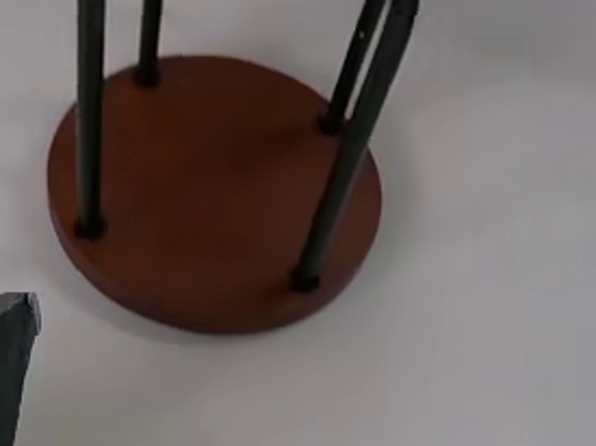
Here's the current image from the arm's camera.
Compute the depth of pixel (447, 356) in camera coordinates. Use inches. A rough figure will do.
Answer: About 10 inches.
Depth estimate for pixel (263, 295), please. Use inches. A rough figure will do.
Answer: About 9 inches.
What is the depth value of pixel (460, 137)? Use inches. A rough figure will do.
Answer: About 12 inches.
Out of pixel (460, 349) and pixel (484, 172), which one is the farther away?
Answer: Pixel (484, 172).
What is the depth value of pixel (170, 85)? Use inches. A rough figure will do.
Answer: About 11 inches.
What distance separates pixel (447, 356) from pixel (460, 137)? Use inches. A rough figure will do.
Answer: About 3 inches.
Estimate, in the real 3D scene, the distance from pixel (14, 152) to pixel (460, 349). Use inches. A rough figure will do.
Answer: About 6 inches.
Determine whether pixel (14, 152) is located at a distance greater than 5 inches from the camera.
Answer: Yep.
